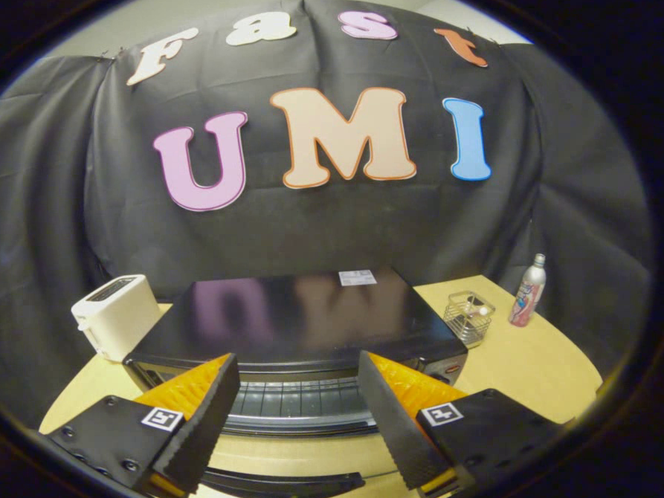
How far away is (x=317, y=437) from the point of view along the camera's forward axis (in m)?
0.218

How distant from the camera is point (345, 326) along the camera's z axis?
0.218 metres

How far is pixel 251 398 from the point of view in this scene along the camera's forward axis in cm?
25.9

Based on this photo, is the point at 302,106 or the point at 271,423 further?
the point at 302,106

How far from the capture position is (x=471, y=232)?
67.4cm

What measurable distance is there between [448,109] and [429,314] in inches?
26.03

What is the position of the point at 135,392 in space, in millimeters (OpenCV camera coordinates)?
(-355, 305, 259)

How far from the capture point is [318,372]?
0.531ft

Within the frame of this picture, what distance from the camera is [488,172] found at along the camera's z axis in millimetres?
603

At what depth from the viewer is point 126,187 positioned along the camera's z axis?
532 mm

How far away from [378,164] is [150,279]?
0.807 meters

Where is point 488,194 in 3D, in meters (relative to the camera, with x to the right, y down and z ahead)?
(0.497, -0.200, 0.632)

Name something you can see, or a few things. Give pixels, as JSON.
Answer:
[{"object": "pale wood bench", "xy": [527, 370]}, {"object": "small wire basket", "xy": [468, 318]}, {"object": "slim bottle", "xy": [527, 290]}]

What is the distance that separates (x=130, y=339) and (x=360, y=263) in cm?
62.2

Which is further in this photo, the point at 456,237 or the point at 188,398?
the point at 456,237

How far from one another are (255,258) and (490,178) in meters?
0.766

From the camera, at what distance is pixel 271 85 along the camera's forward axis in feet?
1.570

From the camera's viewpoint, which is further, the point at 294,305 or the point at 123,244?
the point at 123,244
